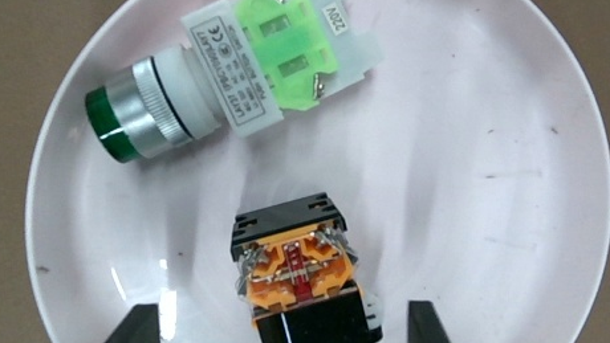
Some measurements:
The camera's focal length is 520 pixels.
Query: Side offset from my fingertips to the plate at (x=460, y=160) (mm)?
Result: right by 60
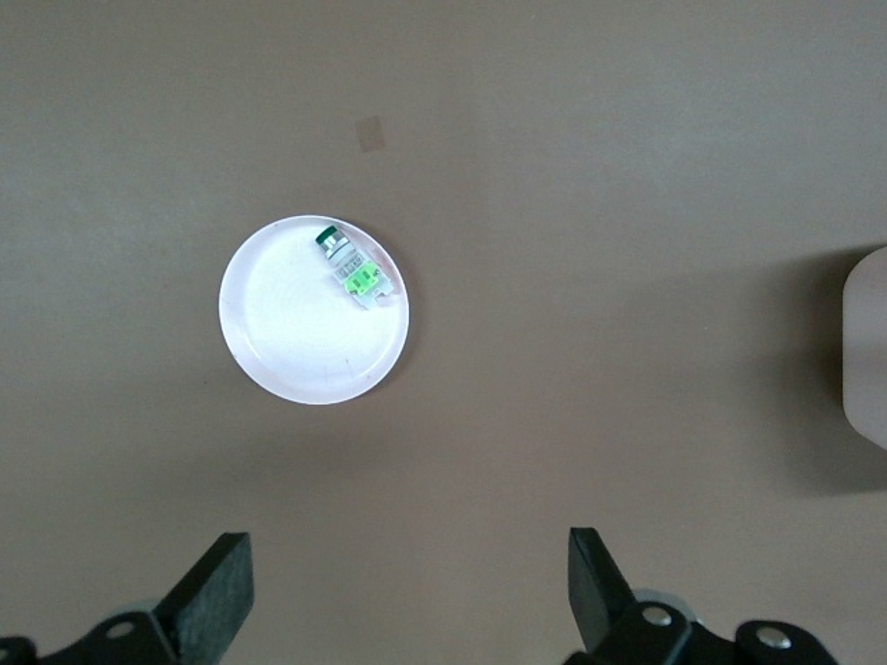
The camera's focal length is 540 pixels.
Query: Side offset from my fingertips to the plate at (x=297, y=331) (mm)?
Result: left by 142
